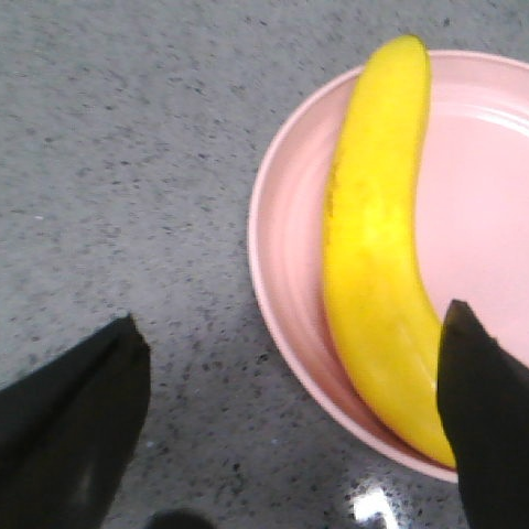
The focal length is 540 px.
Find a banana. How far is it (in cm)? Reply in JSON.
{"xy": [378, 252], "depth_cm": 20.6}
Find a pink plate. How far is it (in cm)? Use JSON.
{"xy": [528, 208], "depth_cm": 26.3}
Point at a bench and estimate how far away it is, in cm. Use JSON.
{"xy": [98, 164], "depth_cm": 26.0}
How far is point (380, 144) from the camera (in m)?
0.224
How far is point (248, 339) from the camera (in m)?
0.231
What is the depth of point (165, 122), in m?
0.273
